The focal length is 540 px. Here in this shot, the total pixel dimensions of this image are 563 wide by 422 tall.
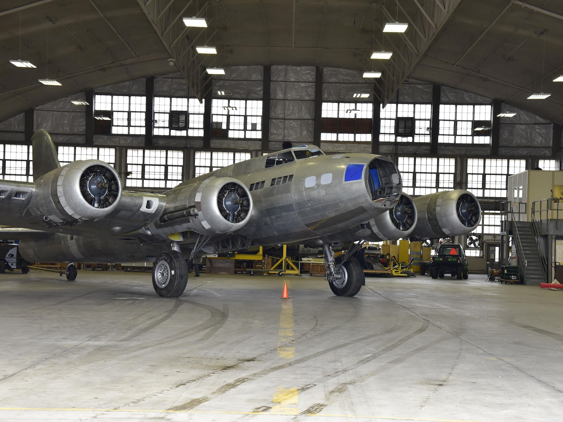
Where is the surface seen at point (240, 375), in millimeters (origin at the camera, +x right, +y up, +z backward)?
(-480, -1923, -6302)

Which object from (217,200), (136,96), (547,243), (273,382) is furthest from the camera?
(136,96)

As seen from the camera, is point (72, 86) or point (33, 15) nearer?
point (33, 15)

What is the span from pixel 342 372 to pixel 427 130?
4459 centimetres

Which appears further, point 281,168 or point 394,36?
point 394,36

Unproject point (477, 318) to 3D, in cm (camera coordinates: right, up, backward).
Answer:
(461, -252, -1273)

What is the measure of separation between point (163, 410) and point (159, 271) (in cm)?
1110

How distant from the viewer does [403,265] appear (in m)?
40.1

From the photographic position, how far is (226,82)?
47.8 m

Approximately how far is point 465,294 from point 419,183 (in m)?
28.6

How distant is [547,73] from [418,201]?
1056 inches

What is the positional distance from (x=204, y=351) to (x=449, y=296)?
1378 cm

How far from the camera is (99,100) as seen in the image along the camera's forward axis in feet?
155

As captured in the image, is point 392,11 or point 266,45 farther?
point 266,45

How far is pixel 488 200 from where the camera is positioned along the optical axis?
48.0 m

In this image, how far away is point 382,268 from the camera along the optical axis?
3555 centimetres

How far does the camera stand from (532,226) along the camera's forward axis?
104 ft

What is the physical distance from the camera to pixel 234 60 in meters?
46.4

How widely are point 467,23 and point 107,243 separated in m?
26.7

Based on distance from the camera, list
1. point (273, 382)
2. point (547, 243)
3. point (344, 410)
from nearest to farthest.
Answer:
point (344, 410)
point (273, 382)
point (547, 243)

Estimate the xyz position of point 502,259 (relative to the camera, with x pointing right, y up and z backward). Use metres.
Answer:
(14.58, -3.20, -35.80)

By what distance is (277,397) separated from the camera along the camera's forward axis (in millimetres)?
5367

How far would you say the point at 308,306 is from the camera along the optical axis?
1425 centimetres
